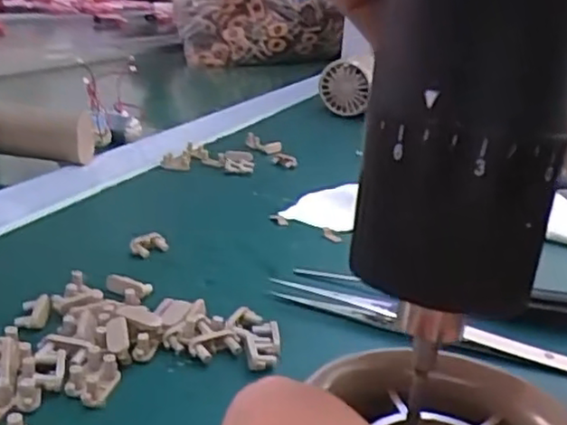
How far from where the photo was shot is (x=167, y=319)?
0.806 feet

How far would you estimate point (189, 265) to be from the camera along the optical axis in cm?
31.2

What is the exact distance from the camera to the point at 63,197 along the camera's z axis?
381 mm

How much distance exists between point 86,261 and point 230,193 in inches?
4.75

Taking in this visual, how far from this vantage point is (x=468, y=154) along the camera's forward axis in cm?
10.3

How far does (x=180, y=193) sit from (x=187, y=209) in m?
0.030

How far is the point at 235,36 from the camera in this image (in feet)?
3.112

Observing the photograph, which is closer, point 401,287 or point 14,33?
point 401,287

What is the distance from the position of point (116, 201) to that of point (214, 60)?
598 millimetres

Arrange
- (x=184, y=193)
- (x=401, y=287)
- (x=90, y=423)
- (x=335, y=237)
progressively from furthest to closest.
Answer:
(x=184, y=193)
(x=335, y=237)
(x=90, y=423)
(x=401, y=287)

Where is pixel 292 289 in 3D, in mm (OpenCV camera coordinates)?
(4, 33, 285)

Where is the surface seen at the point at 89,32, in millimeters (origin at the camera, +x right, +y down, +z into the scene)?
(-364, -338, 1267)

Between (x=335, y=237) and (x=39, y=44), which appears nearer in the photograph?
(x=335, y=237)

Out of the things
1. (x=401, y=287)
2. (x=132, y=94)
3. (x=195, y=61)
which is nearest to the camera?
(x=401, y=287)

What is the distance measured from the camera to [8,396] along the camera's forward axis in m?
0.205

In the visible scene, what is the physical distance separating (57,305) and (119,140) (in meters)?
0.279

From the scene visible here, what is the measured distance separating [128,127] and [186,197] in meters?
0.154

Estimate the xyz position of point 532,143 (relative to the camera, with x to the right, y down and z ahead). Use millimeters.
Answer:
(39, -11, 104)

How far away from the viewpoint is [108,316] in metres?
0.243

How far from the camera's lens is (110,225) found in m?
0.341

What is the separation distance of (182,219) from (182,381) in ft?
0.459

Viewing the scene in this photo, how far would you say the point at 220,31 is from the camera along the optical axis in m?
0.947
